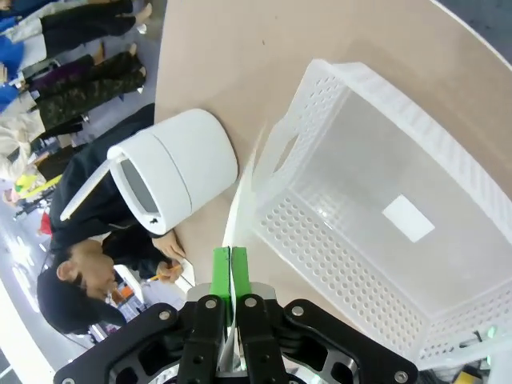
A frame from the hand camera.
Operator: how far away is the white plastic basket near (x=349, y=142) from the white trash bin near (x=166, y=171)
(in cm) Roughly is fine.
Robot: about 21cm
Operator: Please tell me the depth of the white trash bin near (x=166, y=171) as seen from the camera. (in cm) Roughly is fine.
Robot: about 33cm
